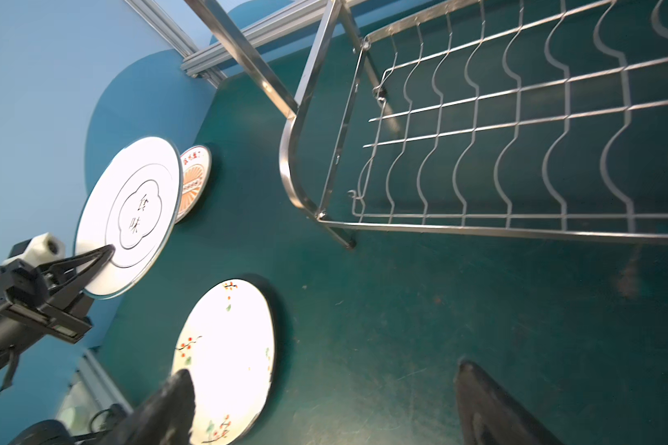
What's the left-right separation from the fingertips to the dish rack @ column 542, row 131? Looks like 23.0 centimetres right.
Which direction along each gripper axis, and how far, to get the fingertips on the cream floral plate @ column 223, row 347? Shift 13.1 centimetres left, 23.9 centimetres down and 22.0 centimetres forward.
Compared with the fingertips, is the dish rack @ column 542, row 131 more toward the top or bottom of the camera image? The dish rack @ column 542, row 131 is closer to the top edge than the fingertips.
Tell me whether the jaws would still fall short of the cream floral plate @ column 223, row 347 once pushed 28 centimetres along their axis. nope
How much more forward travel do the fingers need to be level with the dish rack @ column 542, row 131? 22.3 centimetres along the approach axis.
